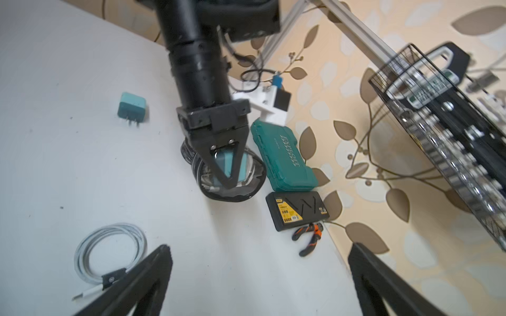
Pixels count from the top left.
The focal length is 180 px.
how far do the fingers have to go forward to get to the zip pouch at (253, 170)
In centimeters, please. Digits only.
20
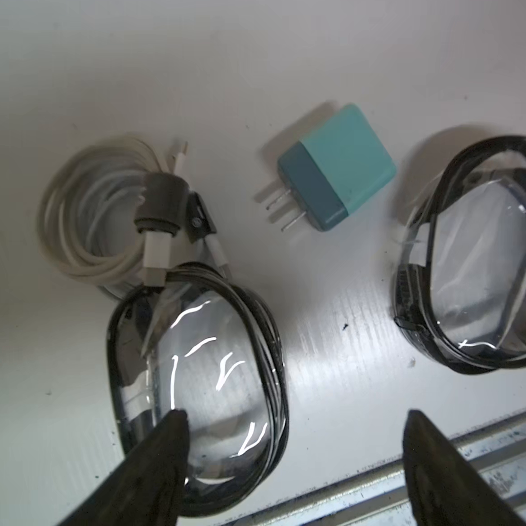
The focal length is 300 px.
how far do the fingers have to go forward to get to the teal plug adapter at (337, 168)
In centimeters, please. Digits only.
8
